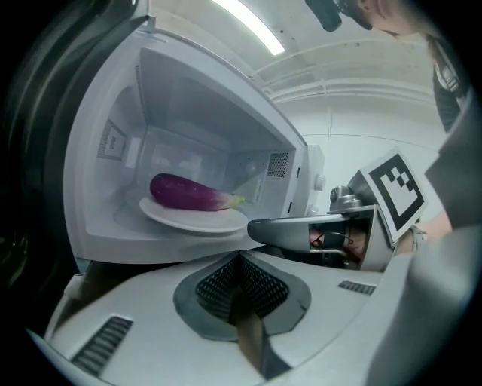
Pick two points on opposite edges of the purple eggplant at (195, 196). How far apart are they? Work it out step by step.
Physical size ~ 4.1 cm
Edge pixels: (191, 210), (199, 184)
Apparent size = sqrt((199 - 191)**2 + (210 - 184)**2) = 27 px
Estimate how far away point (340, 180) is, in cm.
136.2
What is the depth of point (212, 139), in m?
0.300
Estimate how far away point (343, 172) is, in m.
1.351
